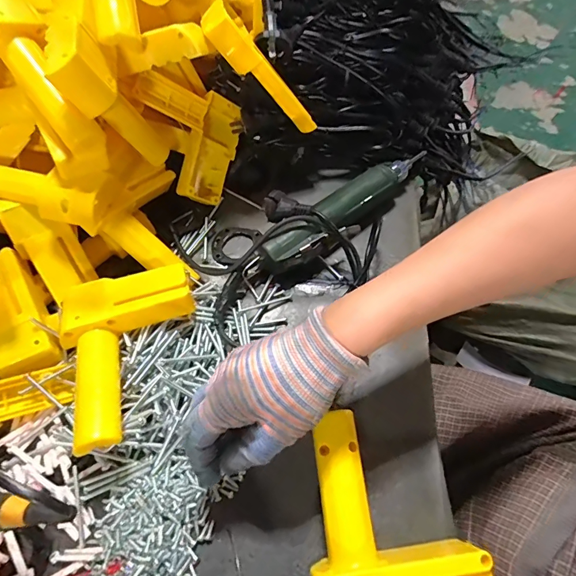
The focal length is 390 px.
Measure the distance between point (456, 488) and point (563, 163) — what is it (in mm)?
892

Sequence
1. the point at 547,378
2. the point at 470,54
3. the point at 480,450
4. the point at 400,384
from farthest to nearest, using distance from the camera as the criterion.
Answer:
the point at 547,378 > the point at 470,54 > the point at 480,450 > the point at 400,384

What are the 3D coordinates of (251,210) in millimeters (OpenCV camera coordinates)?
(-44, -93, 466)

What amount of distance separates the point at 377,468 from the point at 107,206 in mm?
332

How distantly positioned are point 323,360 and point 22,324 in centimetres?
28.3

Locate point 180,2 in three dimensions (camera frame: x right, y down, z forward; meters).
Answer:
(-0.111, -0.297, 0.404)

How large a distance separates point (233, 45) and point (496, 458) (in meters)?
0.50

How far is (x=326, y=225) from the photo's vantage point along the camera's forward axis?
393mm

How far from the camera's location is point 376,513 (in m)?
0.31

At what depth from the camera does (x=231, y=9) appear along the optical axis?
1.358ft

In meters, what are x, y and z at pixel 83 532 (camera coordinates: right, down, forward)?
(-0.154, 0.185, 0.306)

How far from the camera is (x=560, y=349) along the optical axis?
3.159 ft

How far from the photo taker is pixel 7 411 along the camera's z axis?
34.0cm

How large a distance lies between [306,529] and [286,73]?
0.47 meters

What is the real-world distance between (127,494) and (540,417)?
0.43 m

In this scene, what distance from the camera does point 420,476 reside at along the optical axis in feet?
1.05

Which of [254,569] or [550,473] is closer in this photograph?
[254,569]

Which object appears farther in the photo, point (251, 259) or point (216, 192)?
point (216, 192)

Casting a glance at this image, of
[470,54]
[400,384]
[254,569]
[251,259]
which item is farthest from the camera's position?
[470,54]

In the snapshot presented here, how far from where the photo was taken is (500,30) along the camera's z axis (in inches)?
84.60

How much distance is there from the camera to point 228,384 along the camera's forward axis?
0.24 m

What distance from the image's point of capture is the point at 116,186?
0.37 meters

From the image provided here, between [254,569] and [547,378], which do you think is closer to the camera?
[254,569]
